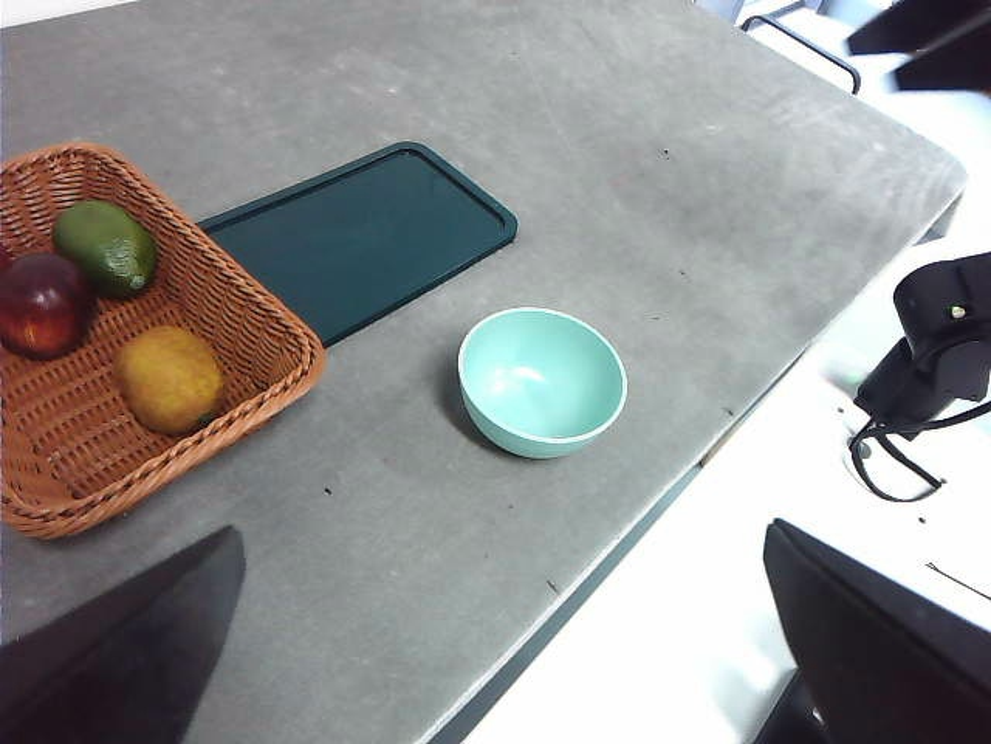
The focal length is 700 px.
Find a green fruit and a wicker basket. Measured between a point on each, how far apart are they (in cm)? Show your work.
Green fruit: at (107, 250), depth ≈ 47.7 cm
Wicker basket: at (265, 318), depth ≈ 46.5 cm
Difference across the image ≈ 12.0 cm
Depth difference = 47.7 - 46.5 = 1.2 cm
Straight-line distance = √(difference across the image² + depth difference²) = √(12.0² + 1.2²) = 12.1 cm
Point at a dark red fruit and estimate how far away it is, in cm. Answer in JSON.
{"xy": [42, 304], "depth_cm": 43.8}
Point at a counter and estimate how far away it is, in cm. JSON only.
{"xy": [651, 172], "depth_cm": 76.0}
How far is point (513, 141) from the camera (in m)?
0.751
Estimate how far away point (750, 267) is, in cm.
69.1
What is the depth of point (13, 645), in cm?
8.4
